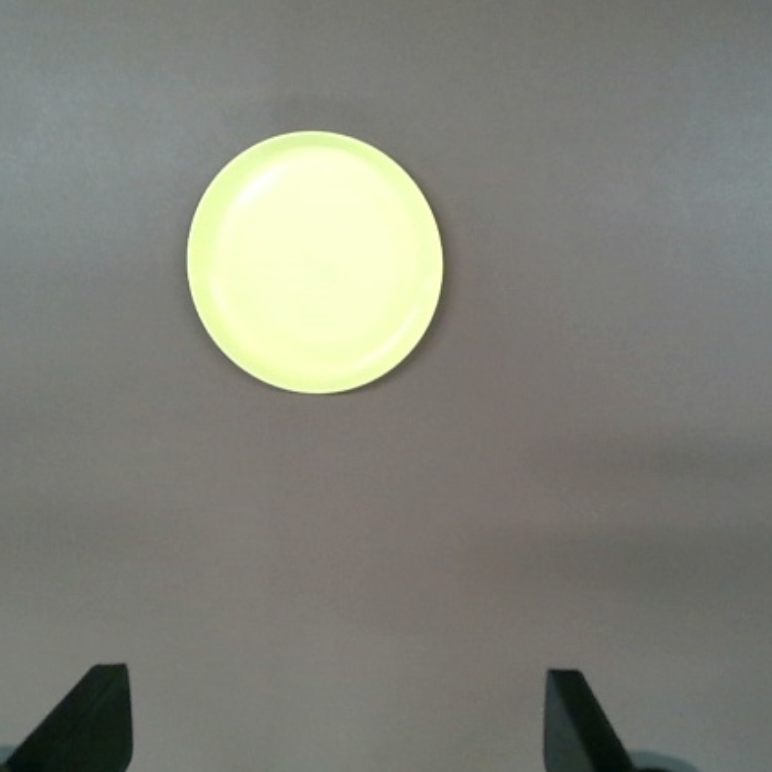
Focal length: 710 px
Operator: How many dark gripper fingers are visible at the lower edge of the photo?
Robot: Two gripper fingers.
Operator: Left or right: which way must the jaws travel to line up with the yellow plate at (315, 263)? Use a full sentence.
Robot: Aligning the TCP with the yellow plate at (315, 263) requires a shift to the left.
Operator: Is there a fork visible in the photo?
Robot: No, there is no fork visible in the photo.
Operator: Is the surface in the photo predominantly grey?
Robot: Yes, it is.
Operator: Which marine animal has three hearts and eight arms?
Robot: The octopus.
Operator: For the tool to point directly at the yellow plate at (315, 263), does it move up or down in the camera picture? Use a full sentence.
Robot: Pointing the TCP at the yellow plate at (315, 263) means moving it in the image up.
